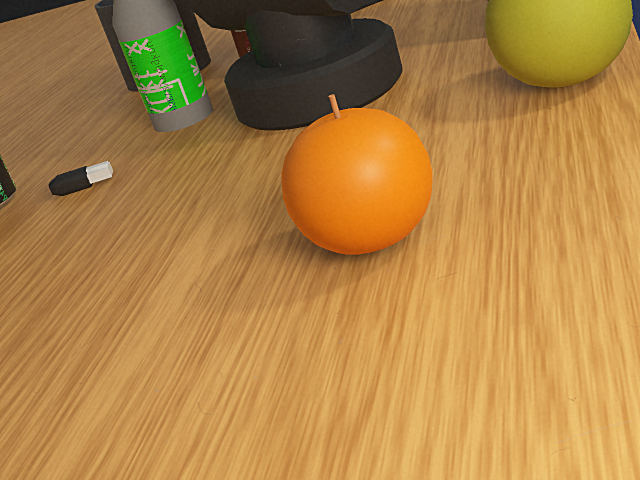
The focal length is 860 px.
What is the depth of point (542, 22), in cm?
44.8
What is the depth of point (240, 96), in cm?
56.5
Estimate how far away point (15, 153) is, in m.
0.698
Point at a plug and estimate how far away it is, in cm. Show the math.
Pixel: (79, 179)
Opposite edges: (50, 188), (111, 168)
Size in the image = sqrt((111 - 50)**2 + (188 - 168)**2) = 64 px
Physical size ~ 4.2 cm
Distance from the camera = focal length * physical size / size in the image = 860 * 4.2 / 64 = 56.4 cm
